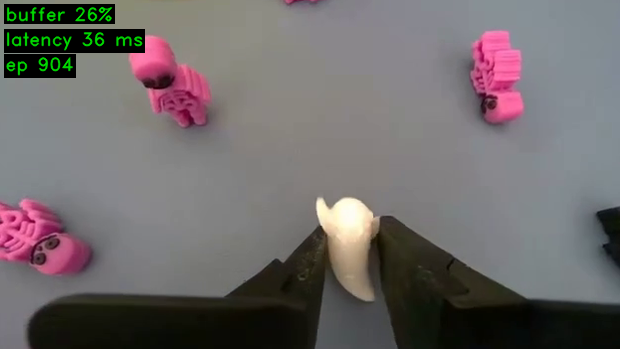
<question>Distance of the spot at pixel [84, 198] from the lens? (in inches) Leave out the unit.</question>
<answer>4.3</answer>
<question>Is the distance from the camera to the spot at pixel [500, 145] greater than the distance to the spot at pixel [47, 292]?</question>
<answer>Yes</answer>
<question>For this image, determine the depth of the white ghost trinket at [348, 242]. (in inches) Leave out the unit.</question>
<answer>3.8</answer>
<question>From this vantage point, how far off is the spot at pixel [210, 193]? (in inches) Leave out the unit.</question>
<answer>4.4</answer>
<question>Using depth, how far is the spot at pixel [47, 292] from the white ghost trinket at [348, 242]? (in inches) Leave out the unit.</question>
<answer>3.7</answer>
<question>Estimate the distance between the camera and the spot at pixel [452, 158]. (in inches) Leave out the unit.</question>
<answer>4.9</answer>
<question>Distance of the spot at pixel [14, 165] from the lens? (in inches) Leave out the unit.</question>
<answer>4.3</answer>
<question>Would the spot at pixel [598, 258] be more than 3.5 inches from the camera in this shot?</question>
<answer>Yes</answer>
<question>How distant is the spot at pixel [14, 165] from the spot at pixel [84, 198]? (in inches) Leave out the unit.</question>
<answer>1.1</answer>
